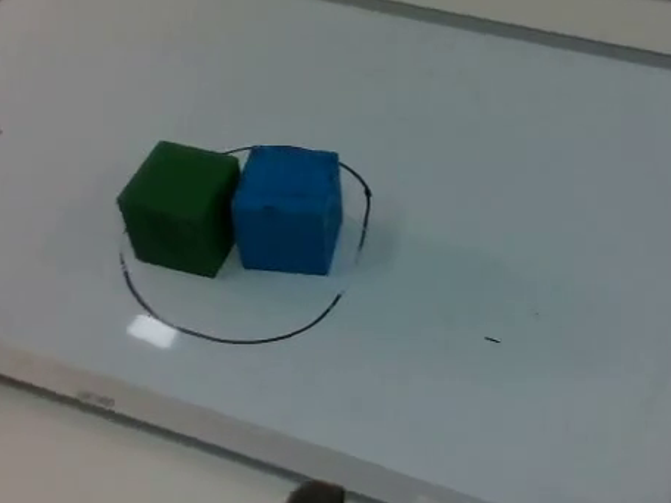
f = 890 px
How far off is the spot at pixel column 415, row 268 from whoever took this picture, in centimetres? 50.7 centimetres.
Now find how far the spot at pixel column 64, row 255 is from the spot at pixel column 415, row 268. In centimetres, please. 20.4 centimetres.
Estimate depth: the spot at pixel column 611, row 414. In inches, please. 17.0 inches.
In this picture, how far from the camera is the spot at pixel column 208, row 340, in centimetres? 48.0 centimetres.
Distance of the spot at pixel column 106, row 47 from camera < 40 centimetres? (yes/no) No.
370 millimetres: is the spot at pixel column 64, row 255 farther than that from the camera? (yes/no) Yes.
